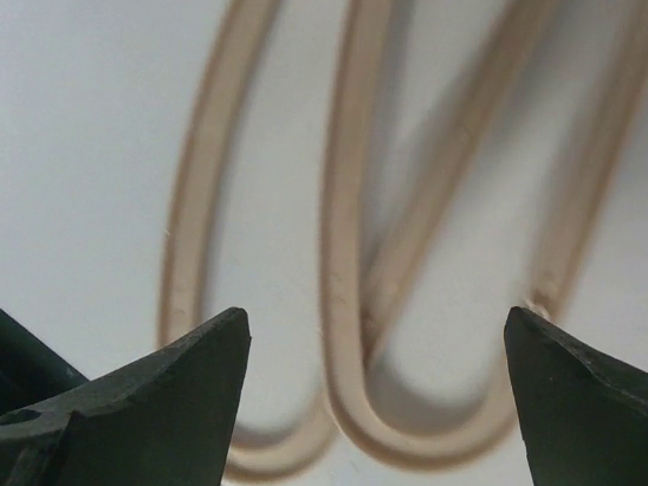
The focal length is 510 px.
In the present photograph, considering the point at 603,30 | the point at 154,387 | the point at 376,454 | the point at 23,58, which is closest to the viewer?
the point at 154,387

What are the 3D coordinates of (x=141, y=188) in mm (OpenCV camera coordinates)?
(-74, -22, 220)

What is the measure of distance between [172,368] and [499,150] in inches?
5.61

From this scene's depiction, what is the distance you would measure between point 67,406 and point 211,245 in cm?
13.3

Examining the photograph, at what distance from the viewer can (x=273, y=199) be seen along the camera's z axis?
208 millimetres

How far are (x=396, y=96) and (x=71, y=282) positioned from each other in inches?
6.19

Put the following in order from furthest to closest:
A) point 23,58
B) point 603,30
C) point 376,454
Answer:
point 23,58
point 376,454
point 603,30

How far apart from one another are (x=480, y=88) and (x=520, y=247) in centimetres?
6.2

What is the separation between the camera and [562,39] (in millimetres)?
181

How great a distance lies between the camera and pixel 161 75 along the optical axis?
8.51 inches

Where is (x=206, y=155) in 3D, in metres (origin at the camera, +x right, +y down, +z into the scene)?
(-0.046, -0.035, 0.213)

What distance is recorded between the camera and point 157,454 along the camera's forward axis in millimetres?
90

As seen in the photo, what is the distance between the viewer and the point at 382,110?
0.644ft

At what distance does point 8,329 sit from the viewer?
0.786 feet

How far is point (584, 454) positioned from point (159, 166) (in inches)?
7.39

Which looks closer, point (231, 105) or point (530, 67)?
point (530, 67)

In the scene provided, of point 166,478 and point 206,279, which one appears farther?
point 206,279

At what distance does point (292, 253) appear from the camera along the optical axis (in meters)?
0.208

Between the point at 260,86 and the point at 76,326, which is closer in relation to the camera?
the point at 260,86

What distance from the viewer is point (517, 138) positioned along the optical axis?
186 mm

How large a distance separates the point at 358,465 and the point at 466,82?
0.518 ft

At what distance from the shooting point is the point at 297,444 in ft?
0.691

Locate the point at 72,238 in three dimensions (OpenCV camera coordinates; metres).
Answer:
(-0.105, -0.002, 0.229)
